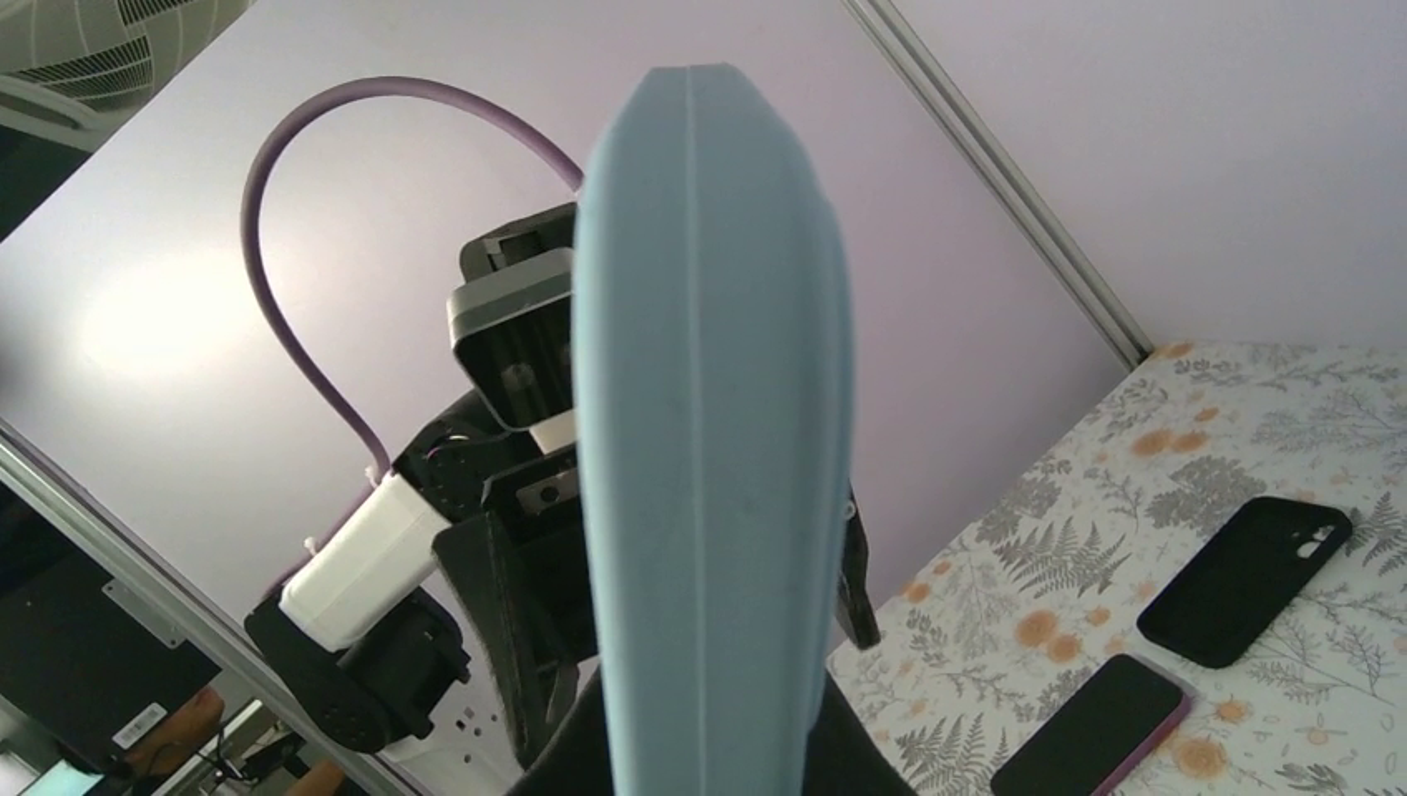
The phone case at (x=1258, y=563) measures 7 cm across.
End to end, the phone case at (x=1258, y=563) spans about 15 cm.
